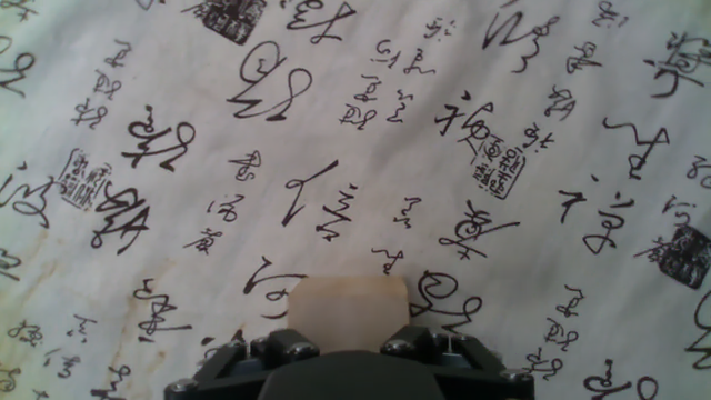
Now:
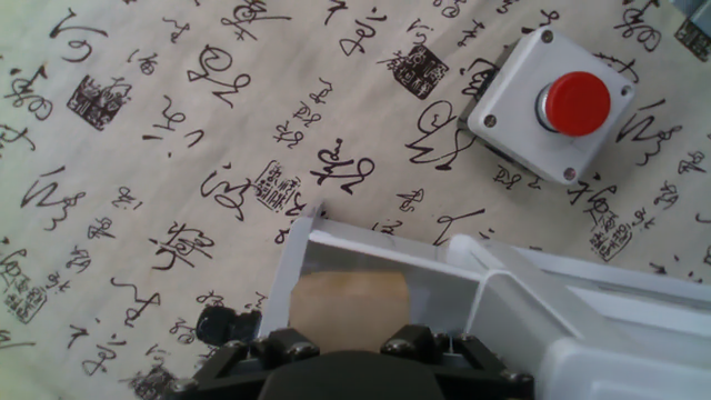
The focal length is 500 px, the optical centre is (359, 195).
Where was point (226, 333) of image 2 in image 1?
out of view
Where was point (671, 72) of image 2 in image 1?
out of view
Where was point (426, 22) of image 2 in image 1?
[682, 199]
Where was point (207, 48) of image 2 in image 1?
[425, 274]
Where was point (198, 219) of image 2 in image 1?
out of view
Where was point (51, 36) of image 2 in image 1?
[245, 292]
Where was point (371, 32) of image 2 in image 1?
[619, 222]
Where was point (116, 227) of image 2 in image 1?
out of view
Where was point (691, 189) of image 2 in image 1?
out of view
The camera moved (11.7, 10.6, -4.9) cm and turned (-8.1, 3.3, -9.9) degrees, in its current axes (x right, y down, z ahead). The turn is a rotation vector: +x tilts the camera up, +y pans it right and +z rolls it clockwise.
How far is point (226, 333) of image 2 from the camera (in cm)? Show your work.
Same point in image 1: out of view, so can't triangulate
Estimated depth ~ 35.8 cm
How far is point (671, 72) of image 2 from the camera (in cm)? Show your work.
Same point in image 1: out of view, so can't triangulate
Estimated depth ~ 34.2 cm
